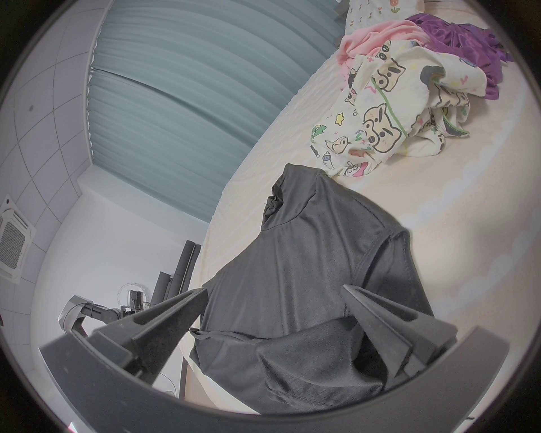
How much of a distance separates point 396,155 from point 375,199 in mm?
63

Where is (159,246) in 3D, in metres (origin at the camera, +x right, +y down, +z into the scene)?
(-1.767, 0.479, 1.953)

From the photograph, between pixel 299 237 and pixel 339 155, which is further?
pixel 299 237

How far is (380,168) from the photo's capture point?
146mm

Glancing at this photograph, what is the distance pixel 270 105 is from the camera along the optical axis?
1.146 metres

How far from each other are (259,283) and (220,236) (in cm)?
48.9

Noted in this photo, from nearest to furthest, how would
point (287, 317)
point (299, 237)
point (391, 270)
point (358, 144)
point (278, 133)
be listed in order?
1. point (391, 270)
2. point (358, 144)
3. point (287, 317)
4. point (299, 237)
5. point (278, 133)

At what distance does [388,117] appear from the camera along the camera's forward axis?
0.329 feet

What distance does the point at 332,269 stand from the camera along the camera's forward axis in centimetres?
14.7

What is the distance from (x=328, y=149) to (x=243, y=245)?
12.32 inches

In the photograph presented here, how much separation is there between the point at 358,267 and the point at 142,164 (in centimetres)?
252.3

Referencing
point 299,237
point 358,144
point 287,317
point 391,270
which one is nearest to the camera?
point 391,270

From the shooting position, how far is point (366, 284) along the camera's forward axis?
0.365 ft

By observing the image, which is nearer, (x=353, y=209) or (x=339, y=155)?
(x=353, y=209)

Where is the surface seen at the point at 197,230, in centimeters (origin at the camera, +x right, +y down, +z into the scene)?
(-127.2, 24.5, 237.9)

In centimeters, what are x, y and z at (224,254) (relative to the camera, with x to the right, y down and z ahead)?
(-16.9, 13.7, 51.4)

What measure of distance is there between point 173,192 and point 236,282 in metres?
2.281

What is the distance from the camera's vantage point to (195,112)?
1177 millimetres

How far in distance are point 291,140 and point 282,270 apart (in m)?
0.400

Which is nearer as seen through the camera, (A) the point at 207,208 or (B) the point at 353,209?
(B) the point at 353,209

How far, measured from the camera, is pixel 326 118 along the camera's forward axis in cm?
21.6

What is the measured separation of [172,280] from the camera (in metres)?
1.807

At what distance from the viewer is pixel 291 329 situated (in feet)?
0.495
